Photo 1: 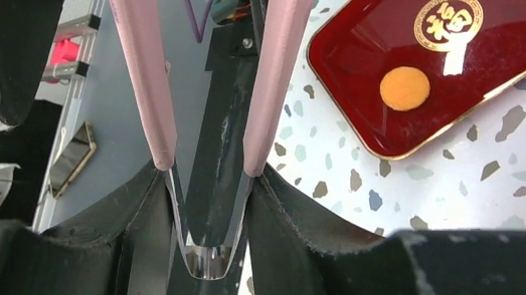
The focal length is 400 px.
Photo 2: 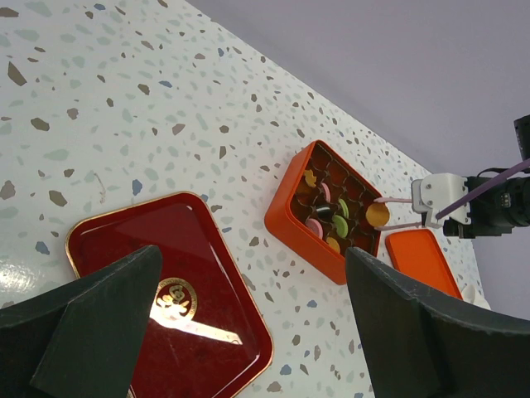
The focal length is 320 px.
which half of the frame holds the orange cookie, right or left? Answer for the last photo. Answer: Right.
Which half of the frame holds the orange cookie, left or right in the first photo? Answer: Right.
